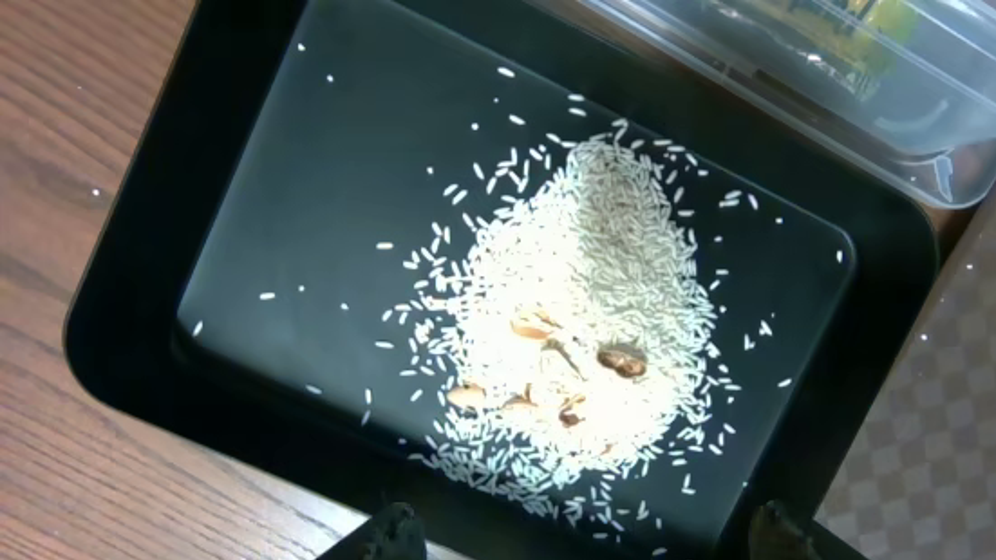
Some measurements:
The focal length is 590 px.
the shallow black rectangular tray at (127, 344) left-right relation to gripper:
left
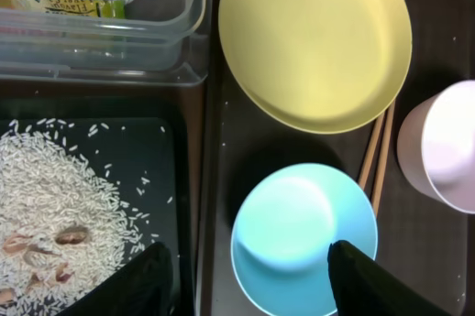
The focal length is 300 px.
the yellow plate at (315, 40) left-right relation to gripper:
right
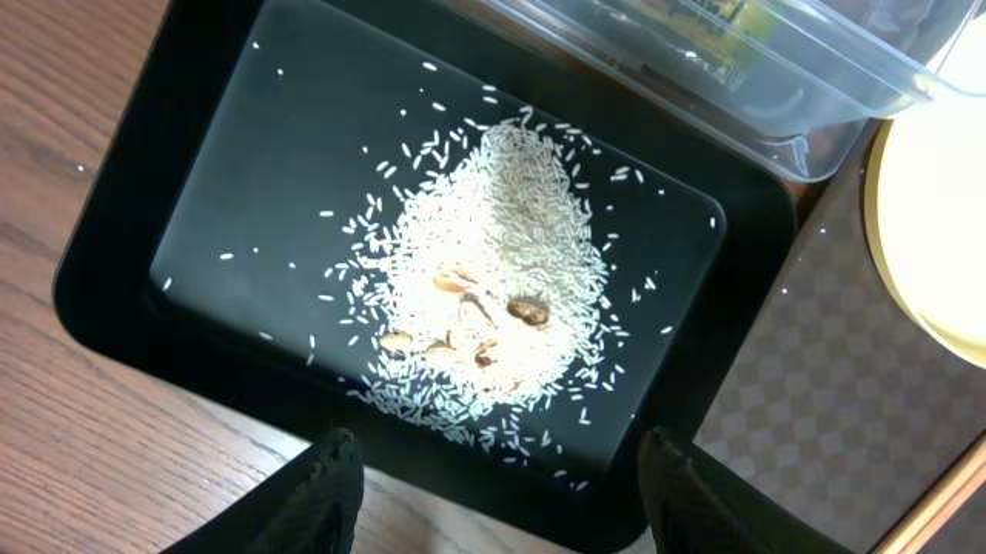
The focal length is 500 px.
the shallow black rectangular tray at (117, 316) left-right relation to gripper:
left
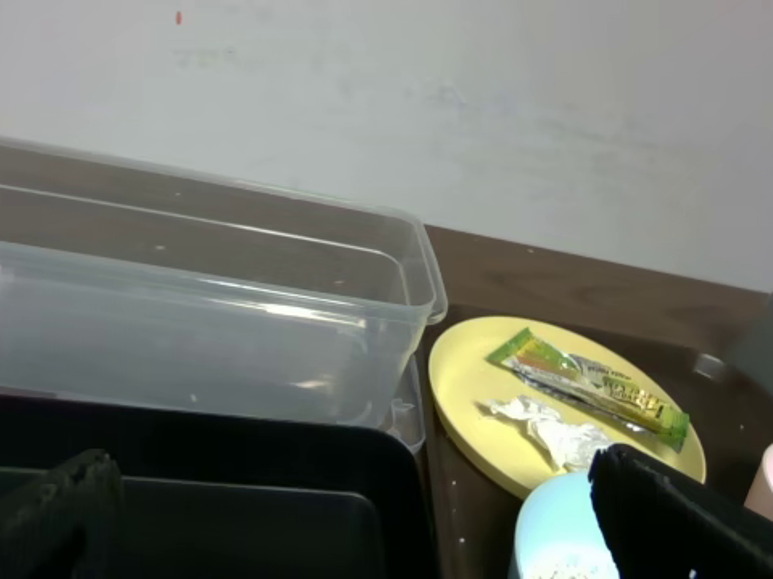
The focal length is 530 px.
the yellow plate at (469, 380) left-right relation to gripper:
right
